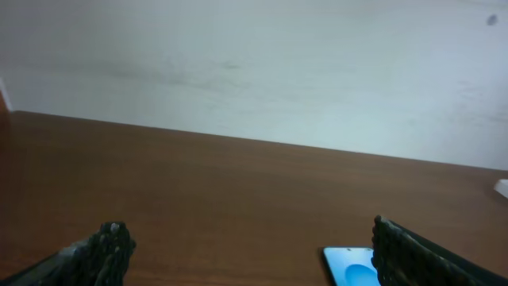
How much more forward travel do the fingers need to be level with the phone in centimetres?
14.1
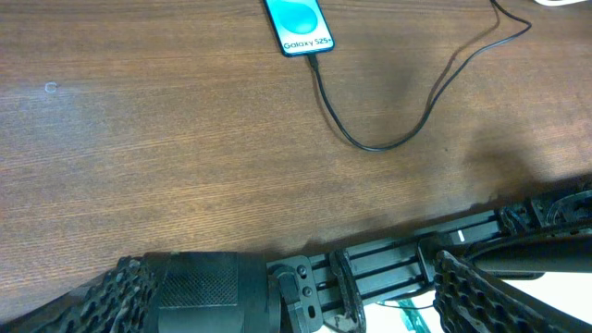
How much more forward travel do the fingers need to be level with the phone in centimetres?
37.0
